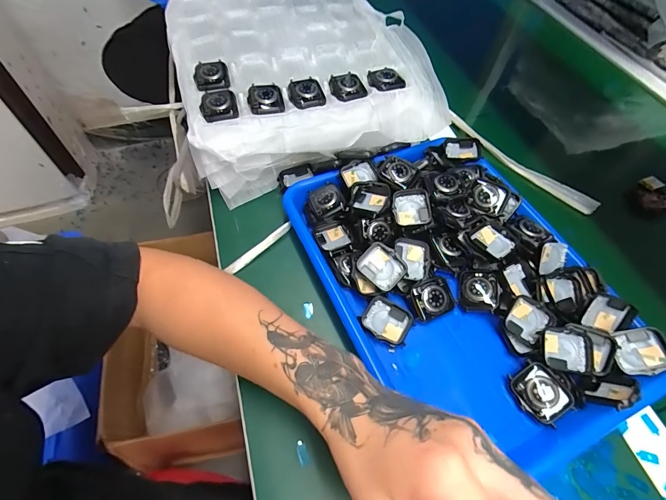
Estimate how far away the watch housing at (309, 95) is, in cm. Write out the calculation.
Opposite edges: (289, 97), (322, 91)
Real span ≈ 4.0 cm
Apparent span = sqrt((322 - 289)^2 + (97 - 91)^2) = 34 px
Focal length ≈ 350 px
Distance = focal length * real span / apparent span = 350 * 4.0 / 34 = 41.2 cm
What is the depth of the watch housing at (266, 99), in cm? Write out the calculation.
Opposite edges: (247, 100), (283, 100)
Real span ≈ 4.1 cm
Apparent span = 283 - 247 = 36 px
Distance = focal length * real span / apparent span = 350 * 4.1 / 36 = 39.9 cm
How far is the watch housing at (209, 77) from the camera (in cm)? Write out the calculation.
Opposite edges: (193, 78), (228, 73)
Real span ≈ 4.3 cm
Apparent span = sqrt((228 - 193)^2 + (78 - 73)^2) = 35 px
Distance = focal length * real span / apparent span = 350 * 4.3 / 35 = 43.0 cm
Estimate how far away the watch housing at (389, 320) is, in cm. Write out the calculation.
Opposite edges: (365, 309), (406, 335)
Real span ≈ 4.6 cm
Apparent span = sqrt((406 - 365)^2 + (335 - 309)^2) = 49 px
Distance = focal length * real span / apparent span = 350 * 4.6 / 49 = 32.9 cm
